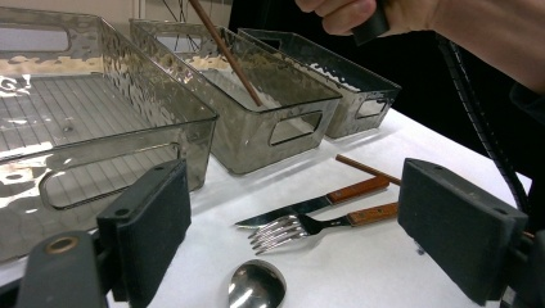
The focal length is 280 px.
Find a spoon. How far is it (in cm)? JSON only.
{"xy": [257, 282], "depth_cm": 19.5}
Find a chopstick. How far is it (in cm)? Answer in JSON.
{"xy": [341, 158], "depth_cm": 36.4}
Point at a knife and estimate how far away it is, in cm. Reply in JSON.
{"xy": [377, 182], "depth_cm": 32.9}
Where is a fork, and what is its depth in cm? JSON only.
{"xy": [289, 227], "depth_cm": 23.2}
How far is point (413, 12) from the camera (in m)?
0.18
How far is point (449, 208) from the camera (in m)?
0.08
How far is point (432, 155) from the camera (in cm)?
45.8
